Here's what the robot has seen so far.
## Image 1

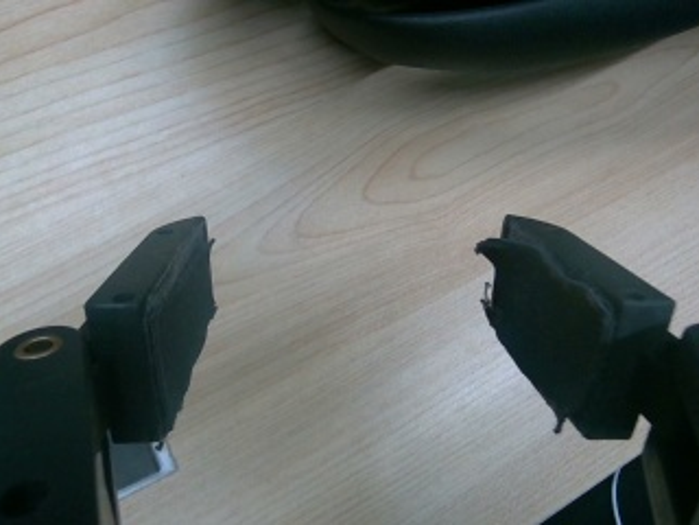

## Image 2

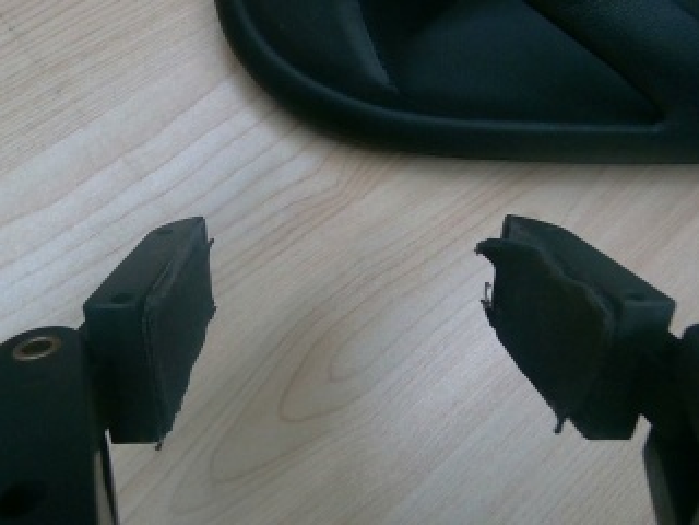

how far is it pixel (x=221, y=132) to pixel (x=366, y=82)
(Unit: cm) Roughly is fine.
The straight-line distance between pixel (x=221, y=132) and pixel (x=366, y=82) is 6 centimetres.
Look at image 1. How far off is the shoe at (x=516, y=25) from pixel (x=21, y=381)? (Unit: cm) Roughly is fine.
Taking depth into account, pixel (x=21, y=381) and the shoe at (x=516, y=25) are 16 centimetres apart.
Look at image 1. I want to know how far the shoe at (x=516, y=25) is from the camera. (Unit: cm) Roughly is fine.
The distance from the camera to the shoe at (x=516, y=25) is 15 centimetres.
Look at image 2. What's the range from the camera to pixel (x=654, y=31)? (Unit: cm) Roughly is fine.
Pixel (x=654, y=31) has a depth from the camera of 18 centimetres.
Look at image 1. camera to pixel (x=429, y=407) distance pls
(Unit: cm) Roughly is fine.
Seen from the camera, pixel (x=429, y=407) lies at a depth of 17 centimetres.
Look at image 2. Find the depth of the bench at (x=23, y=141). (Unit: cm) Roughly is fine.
The estimated depth of the bench at (x=23, y=141) from the camera is 17 centimetres.
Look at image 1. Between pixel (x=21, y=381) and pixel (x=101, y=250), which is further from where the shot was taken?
Of pixel (x=101, y=250) and pixel (x=21, y=381), the one farther from the camera is pixel (x=101, y=250).
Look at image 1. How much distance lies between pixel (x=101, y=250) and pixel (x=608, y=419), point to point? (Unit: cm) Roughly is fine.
Between pixel (x=101, y=250) and pixel (x=608, y=419), the distance is 16 centimetres.
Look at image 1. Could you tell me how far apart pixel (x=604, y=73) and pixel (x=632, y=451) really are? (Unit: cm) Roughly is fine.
The real-world distance between pixel (x=604, y=73) and pixel (x=632, y=451) is approximately 16 centimetres.
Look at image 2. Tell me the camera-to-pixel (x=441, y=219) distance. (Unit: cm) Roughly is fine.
The camera is separated from pixel (x=441, y=219) by 19 centimetres.
